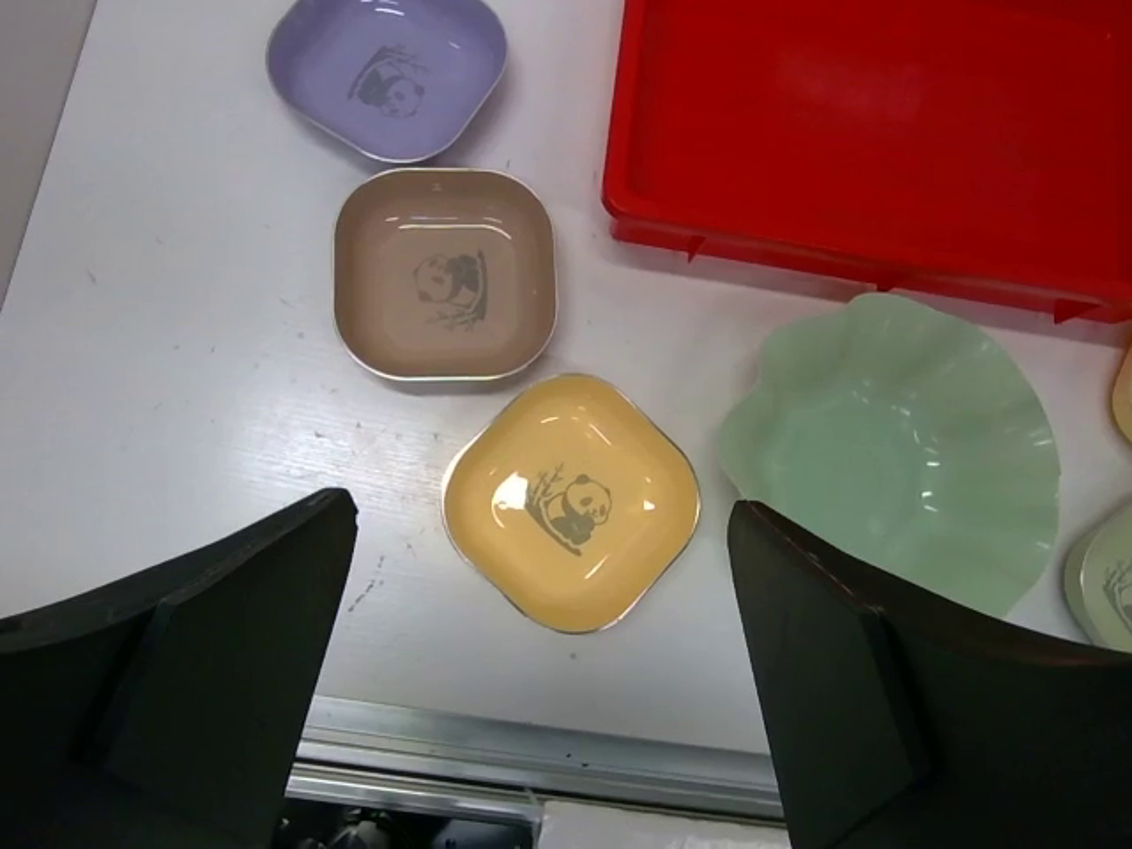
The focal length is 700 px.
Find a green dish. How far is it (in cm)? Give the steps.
Pixel: (890, 428)
Endpoints: (761, 362), (1057, 513)
Size in pixels = √((1057 - 761)² + (513 - 362)²) = 332 px
True size ≈ 21.4 cm
Distance = focal length · true size / size in pixels = 700 · 21.4 / 332 = 45.1 cm
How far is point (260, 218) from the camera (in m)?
0.47
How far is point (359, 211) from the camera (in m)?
0.46
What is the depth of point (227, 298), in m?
0.46
